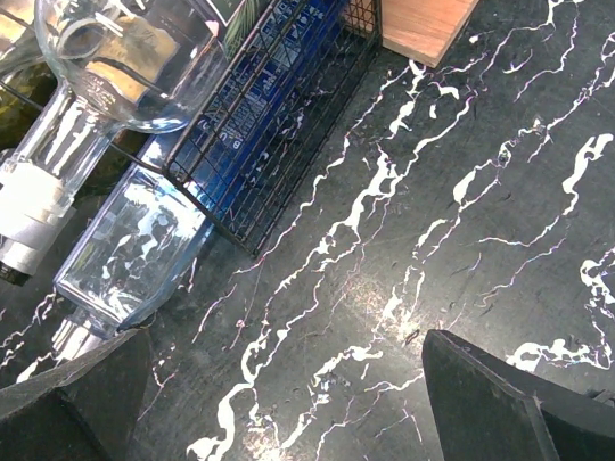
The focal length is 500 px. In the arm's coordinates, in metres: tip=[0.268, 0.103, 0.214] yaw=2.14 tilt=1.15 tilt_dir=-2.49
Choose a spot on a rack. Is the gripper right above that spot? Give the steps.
Rack: at (253, 139)
Where the gripper would land: (341, 378)
Offset right in the picture ≈ -0.050 m
Offset up in the picture ≈ 0.156 m
Picture right, in the arm's axes = (cos(yaw), sin(yaw)) = (cos(2.14), sin(2.14)) = (-0.539, 0.842)
Picture up, in the arm's axes = (-sin(yaw), cos(yaw)) = (-0.842, -0.539)
Move = offset right * picture right + offset up * picture up = -0.050 * (-0.539, 0.842) + 0.156 * (-0.842, -0.539) = (-0.104, -0.126) m
Goal = tip + move = (0.268, 0.103) + (-0.104, -0.126) = (0.164, -0.023) m
Distance to move = sqrt((-0.104)^2 + (-0.126)^2) = 0.163 m
Lined up (within 0.02 m)? 0.163 >= 0.02, so no
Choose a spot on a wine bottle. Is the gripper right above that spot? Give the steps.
Wine bottle: at (1, 116)
Where the gripper would land: (341, 378)
Offset right in the picture ≈ -0.242 m
Offset up in the picture ≈ 0.194 m
Picture right, in the arm's axes = (cos(yaw), sin(yaw)) = (cos(2.14), sin(2.14)) = (-0.539, 0.842)
Picture up, in the arm's axes = (-sin(yaw), cos(yaw)) = (-0.842, -0.539)
Move = offset right * picture right + offset up * picture up = -0.242 * (-0.539, 0.842) + 0.194 * (-0.842, -0.539) = (-0.033, -0.308) m
Goal = tip + move = (0.268, 0.103) + (-0.033, -0.308) = (0.235, -0.205) m
Distance to move = sqrt((-0.033)^2 + (-0.308)^2) = 0.310 m
Lined up (within 0.02 m)? 0.310 >= 0.02, so no
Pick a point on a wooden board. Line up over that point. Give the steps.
Wooden board: at (424, 19)
Where the gripper would land: (341, 378)
Offset right in the picture ≈ 0.075 m
Offset up in the picture ≈ 0.266 m
Picture right, in the arm's axes = (cos(yaw), sin(yaw)) = (cos(2.14), sin(2.14)) = (-0.539, 0.842)
Picture up, in the arm's axes = (-sin(yaw), cos(yaw)) = (-0.842, -0.539)
Move = offset right * picture right + offset up * picture up = 0.075 * (-0.539, 0.842) + 0.266 * (-0.842, -0.539) = (-0.264, -0.080) m
Goal = tip + move = (0.268, 0.103) + (-0.264, -0.080) = (0.004, 0.023) m
Distance to move = sqrt((-0.264)^2 + (-0.080)^2) = 0.276 m
Lined up already (within 0.02 m)? 0.276 >= 0.02, so no
